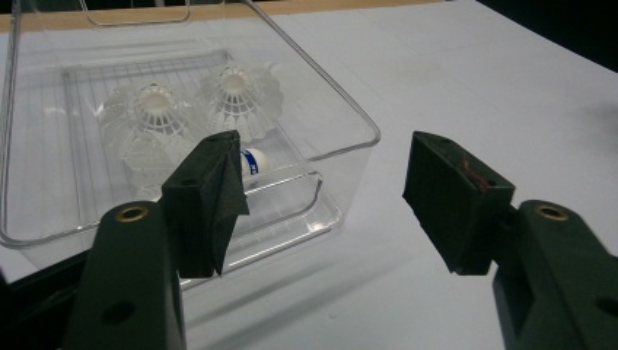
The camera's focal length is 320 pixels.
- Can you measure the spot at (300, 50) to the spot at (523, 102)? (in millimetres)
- ~300 mm
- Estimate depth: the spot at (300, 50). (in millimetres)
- The camera is 210 mm from the spot at (300, 50).
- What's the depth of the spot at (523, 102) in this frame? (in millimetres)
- Roughly 365 mm from the viewpoint.
